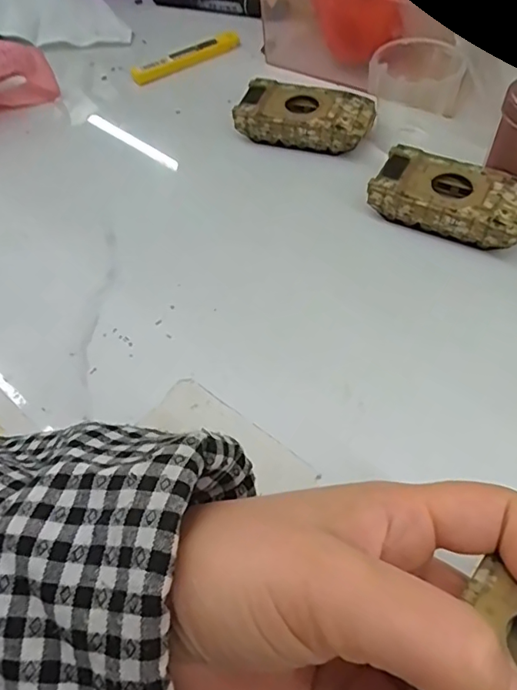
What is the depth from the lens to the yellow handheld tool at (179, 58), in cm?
45.9
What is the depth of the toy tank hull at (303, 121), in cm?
38.6
